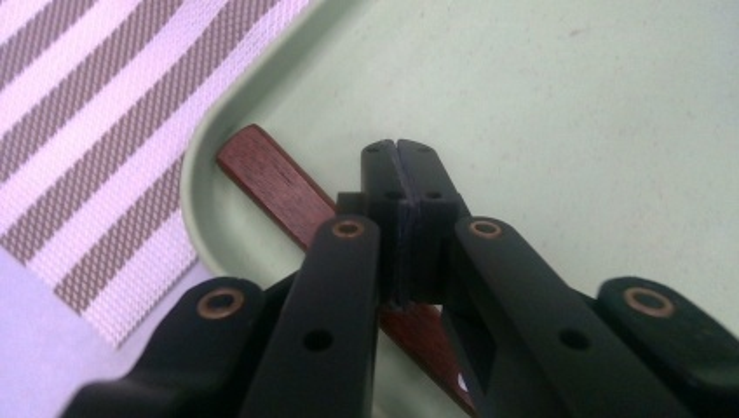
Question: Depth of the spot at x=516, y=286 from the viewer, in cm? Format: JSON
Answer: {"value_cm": 6.1}

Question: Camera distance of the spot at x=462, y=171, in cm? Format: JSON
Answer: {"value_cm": 10.8}

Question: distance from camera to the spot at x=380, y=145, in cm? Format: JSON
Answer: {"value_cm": 10.7}

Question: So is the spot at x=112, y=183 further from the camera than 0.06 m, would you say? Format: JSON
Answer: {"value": true}

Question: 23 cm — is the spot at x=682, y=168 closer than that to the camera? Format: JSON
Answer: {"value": true}

